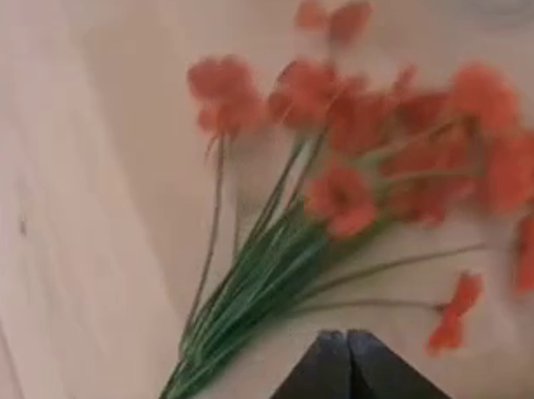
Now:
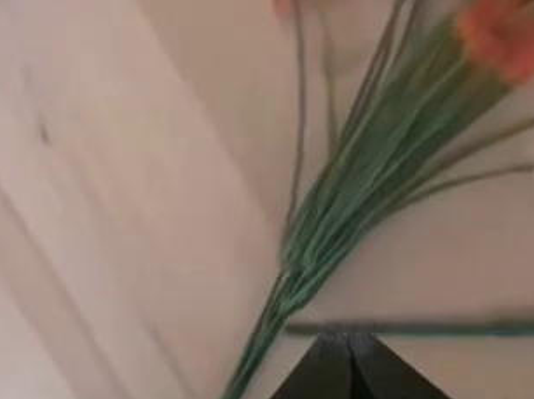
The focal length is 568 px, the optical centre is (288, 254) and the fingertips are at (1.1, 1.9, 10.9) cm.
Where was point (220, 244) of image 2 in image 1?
[138, 332]
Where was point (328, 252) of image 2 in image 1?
[216, 350]
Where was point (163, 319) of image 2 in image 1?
[82, 392]
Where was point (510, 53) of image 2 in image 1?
[344, 213]
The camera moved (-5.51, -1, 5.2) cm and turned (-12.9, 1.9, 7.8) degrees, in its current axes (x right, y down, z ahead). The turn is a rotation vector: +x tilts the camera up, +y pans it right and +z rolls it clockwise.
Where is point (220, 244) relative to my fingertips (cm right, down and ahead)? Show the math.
Match in image 1: (138, 332)
Lens distortion: small
Without the rotation = (138, 332) rotated by (12.9, -1.9, -7.8) degrees = (122, 225)
Disparity in x = 122 − 220 = -98 px
Pixels from centre = 122 − 288 = -166 px
Depth = (focal length × move right − pixels from centre × move ahead) ÷ disparity = (568 × (-5.51) − (-166) × 5.2) ÷ (-98) = (-3129.68 − (-863.2)) ÷ (-98) = -2266.48 ÷ (-98) = 23.1 cm
Right of the camera = (x − centre x) × depth ÷ focal length = (220 − 288) × 23.1 ÷ 568 = -2.8 cm
Down from the camera = (y − centre y) × depth ÷ focal length = (244 − 254) × 23.1 ÷ 568 = -0.4 cm
From the fingertips = (right, down, depth) − fingertips = (-2.8, -0.4, 23.1) − (1.1, 1.9, 10.9) = (-3.9, -2.3, 12.2) cm
Would closing now pinch that exact spot? no
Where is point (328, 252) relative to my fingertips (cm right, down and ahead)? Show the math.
Match in image 1: (216, 350)
Lens distortion: small
Without the rotation = (216, 350) rotated by (12.9, -1.9, -7.8) degrees = (203, 232)
Disparity in x = 203 − 328 = -125 px
Pixels from centre = 203 − 288 = -85 px
Depth = (focal length × move right − pixels from centre × move ahead) ÷ disparity = (568 × (-5.51) − (-85) × 5.2) ÷ (-125) = (-3129.68 − (-442)) ÷ (-125) = -2687.68 ÷ (-125) = 21.5 cm
Right of the camera = (x − centre x) × depth ÷ focal length = (328 − 288) × 21.5 ÷ 568 = 1.5 cm
Down from the camera = (y − centre y) × depth ÷ focal length = (252 − 254) × 21.5 ÷ 568 = -0.1 cm
From the fingertips = (right, down, depth) − fingertips = (1.5, -0.1, 21.5) − (1.1, 1.9, 10.9) = (0.4, -2.0, 10.6) cm
Would closing now pinch that exact spot? no
